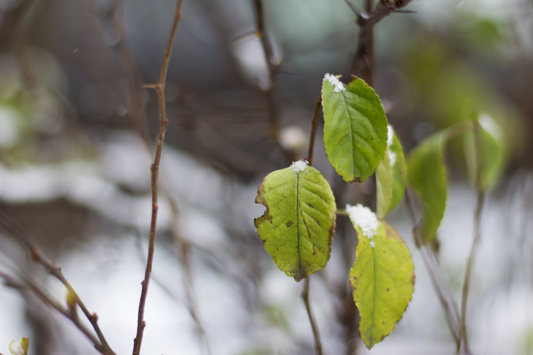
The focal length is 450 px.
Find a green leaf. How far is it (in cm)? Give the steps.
Pixel: (380, 282)
Edge pixels: (377, 342), (383, 221)
Size in pixels = √((383 - 377)² + (342 - 221)²) = 121 px
Actual size ≈ 4.0 cm
Distance = focal length · actual size / size in pixels = 450 · 4.0 / 121 = 14.9 cm
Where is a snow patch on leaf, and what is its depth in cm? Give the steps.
Pixel: (363, 219)
Edge pixels: (348, 204), (375, 234)
Size in pixels = √((375 - 348)² + (234 - 204)²) = 40 px
Actual size ≈ 1.3 cm
Distance = focal length · actual size / size in pixels = 450 · 1.3 / 40 = 14.6 cm
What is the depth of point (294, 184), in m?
0.139
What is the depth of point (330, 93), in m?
0.139
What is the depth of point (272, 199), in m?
0.137
